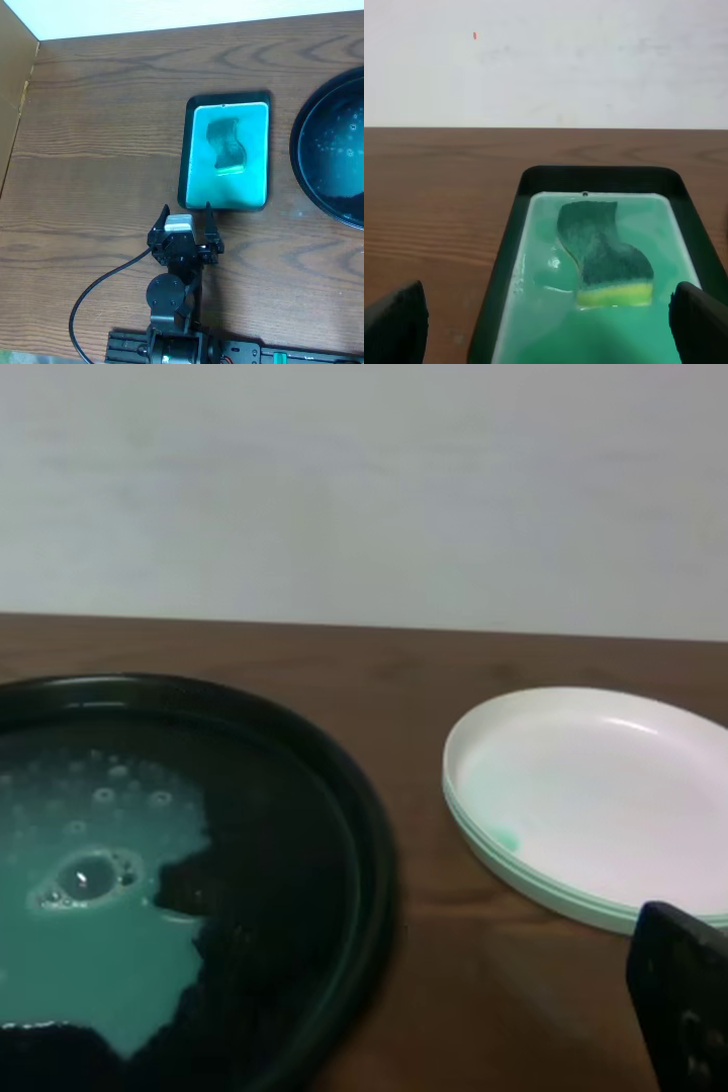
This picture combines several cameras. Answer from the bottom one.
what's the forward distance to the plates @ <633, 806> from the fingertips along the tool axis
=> About 10.0 inches.
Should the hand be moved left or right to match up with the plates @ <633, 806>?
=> Right, no doubt.
